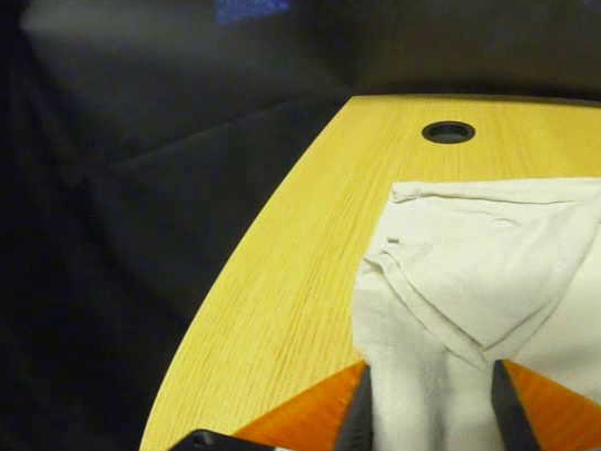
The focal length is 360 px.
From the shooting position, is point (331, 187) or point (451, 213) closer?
point (451, 213)

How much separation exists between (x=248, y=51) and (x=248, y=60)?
0.013m

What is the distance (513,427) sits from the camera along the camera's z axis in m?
0.079

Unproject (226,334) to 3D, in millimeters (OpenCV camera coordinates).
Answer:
(-47, 69, 196)

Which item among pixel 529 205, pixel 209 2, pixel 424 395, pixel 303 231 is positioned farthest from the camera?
pixel 209 2

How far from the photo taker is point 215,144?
478 mm

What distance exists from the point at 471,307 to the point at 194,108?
0.430 m

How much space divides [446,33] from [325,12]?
0.145 meters

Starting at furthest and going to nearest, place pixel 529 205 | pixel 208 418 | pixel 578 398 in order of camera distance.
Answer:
pixel 529 205 > pixel 208 418 > pixel 578 398

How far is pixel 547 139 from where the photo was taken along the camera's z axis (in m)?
0.271

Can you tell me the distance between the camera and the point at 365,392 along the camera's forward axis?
118 millimetres

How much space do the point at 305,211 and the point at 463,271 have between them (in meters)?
0.138

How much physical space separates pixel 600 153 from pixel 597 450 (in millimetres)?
311

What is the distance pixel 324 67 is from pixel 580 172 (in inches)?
12.95

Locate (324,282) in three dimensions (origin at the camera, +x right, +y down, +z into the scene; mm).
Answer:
(13, 38, 208)

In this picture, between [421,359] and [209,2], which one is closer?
[421,359]

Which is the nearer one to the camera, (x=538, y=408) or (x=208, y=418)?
(x=538, y=408)

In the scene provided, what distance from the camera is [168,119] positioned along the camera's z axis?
1.475ft

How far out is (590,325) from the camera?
11.8 cm

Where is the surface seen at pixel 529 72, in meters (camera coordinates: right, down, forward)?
(0.257, -0.215, 0.326)

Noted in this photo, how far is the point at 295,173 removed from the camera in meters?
0.328

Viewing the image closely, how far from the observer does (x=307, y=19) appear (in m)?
0.359

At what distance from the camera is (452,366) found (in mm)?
134
